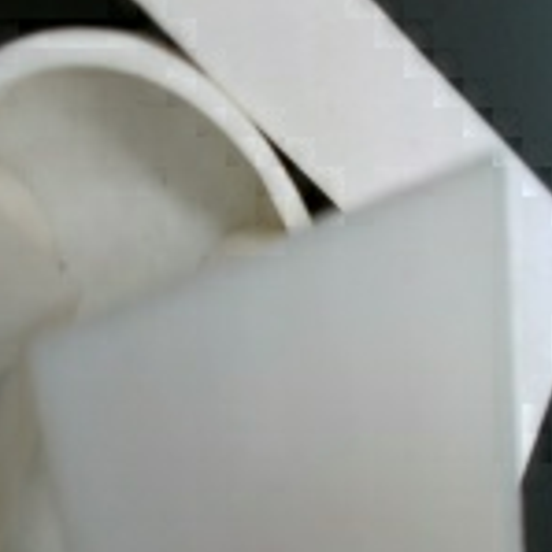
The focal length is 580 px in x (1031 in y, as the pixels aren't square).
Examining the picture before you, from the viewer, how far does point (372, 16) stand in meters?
0.102

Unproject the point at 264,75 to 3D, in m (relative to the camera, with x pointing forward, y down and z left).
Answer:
(0.101, -0.019, 0.002)

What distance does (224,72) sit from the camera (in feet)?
0.330

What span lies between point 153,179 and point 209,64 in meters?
0.025

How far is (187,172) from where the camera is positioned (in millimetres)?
119

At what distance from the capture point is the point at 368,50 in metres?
0.103

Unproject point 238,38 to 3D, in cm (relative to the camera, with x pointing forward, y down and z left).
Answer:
(10.0, -2.3, 0.6)

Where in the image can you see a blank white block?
(305, 457)

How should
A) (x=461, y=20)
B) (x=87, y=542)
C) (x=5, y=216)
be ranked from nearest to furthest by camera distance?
1. (x=87, y=542)
2. (x=5, y=216)
3. (x=461, y=20)

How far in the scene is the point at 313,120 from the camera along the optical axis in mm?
103

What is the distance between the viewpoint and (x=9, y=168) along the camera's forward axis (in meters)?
0.113

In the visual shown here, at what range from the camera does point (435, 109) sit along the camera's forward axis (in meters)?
0.105

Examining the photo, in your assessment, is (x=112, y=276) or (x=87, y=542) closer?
(x=87, y=542)

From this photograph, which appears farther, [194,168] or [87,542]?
[194,168]

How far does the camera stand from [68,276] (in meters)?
0.120

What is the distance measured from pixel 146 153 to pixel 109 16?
2.1cm

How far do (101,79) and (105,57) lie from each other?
0.034 feet

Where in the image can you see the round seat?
[101,161]

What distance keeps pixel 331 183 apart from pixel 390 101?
0.043 ft
